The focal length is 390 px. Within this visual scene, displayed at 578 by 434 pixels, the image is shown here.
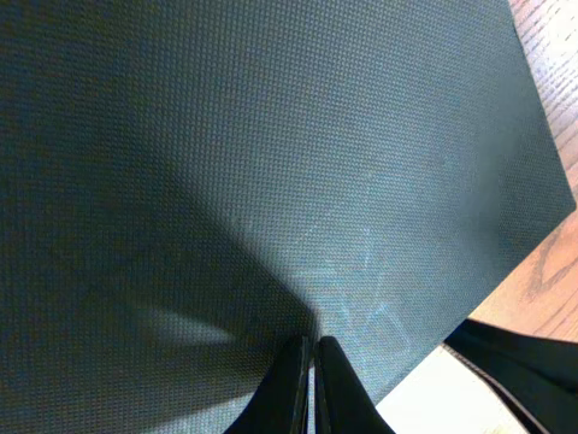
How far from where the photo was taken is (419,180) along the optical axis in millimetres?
123

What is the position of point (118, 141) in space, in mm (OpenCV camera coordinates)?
(-35, -16, 83)

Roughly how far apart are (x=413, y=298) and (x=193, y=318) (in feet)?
0.24

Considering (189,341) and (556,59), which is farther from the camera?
(556,59)

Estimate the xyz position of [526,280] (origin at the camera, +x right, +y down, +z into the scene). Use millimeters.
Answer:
(149, 40, 236)

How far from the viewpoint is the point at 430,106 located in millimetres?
119

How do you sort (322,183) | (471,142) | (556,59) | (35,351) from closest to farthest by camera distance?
(35,351)
(322,183)
(471,142)
(556,59)

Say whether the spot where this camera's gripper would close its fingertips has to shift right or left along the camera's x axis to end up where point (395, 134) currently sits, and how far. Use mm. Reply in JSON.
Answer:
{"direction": "right", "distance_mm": 28}

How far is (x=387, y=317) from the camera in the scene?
0.12m

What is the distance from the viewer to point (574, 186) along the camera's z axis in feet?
0.76

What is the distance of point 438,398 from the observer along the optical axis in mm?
236

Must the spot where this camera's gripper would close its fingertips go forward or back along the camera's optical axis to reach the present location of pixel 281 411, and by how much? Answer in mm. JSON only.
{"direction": "back", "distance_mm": 35}

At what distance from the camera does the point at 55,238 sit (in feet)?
0.27

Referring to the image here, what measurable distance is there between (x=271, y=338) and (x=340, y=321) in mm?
22

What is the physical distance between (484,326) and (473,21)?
0.350 feet

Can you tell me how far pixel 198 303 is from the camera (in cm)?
9.7

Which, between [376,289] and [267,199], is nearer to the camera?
[267,199]

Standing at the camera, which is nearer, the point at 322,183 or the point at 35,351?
the point at 35,351

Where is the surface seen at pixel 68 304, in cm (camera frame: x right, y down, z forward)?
(-4.7, 1.9, 8.5)

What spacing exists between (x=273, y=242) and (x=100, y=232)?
0.04 m

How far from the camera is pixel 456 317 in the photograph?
0.14 metres

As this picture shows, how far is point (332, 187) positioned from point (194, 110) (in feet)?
0.14

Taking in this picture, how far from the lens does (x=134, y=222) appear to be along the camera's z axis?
0.288 feet

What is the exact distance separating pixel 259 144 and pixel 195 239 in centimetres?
2.8

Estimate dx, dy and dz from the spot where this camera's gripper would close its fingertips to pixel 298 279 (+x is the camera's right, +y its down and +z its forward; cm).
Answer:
(-0.1, -1.7, 1.2)

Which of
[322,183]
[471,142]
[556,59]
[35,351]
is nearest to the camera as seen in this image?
[35,351]

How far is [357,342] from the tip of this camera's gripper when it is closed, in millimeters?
29
